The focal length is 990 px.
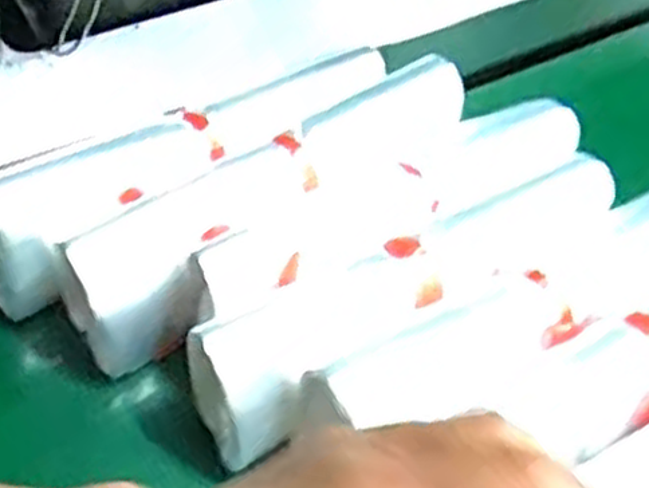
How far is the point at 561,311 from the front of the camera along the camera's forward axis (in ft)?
1.338

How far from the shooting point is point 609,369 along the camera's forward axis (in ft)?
1.297

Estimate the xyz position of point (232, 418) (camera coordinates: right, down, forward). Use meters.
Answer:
(-0.036, 0.068, 0.379)

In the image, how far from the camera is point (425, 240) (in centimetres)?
41.6

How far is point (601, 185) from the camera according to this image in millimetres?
458

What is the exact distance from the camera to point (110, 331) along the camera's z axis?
39.8cm

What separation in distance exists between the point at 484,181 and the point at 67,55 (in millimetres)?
189

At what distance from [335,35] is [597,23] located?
0.651 ft

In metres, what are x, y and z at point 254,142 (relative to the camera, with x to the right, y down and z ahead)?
(-0.031, -0.044, 0.430)

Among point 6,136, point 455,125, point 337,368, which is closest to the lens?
point 337,368

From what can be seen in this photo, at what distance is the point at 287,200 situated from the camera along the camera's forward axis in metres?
0.416

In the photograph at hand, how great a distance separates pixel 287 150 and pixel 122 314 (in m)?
0.102

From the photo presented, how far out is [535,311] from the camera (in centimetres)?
40.5

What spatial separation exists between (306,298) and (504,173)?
0.391ft

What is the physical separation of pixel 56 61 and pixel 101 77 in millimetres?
21

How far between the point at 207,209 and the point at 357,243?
6.3 cm

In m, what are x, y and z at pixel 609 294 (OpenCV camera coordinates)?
(0.115, 0.021, 0.416)

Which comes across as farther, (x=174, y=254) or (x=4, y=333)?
(x=4, y=333)

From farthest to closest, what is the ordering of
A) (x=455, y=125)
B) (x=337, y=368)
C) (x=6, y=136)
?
(x=455, y=125), (x=6, y=136), (x=337, y=368)

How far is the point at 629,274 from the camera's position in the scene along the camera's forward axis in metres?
0.424

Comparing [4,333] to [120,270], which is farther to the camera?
[4,333]

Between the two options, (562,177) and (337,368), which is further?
(562,177)

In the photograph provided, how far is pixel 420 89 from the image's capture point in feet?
1.542
